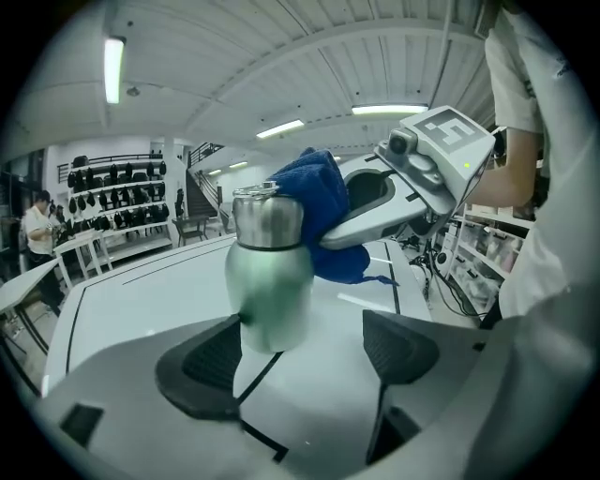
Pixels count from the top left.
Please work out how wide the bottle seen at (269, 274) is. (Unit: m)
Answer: 0.063 meters.
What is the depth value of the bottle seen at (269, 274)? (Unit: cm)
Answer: 8.9 centimeters.
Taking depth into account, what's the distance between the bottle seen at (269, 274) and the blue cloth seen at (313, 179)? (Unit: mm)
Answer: 76 millimeters.
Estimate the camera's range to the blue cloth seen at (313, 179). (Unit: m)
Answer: 0.102 meters.
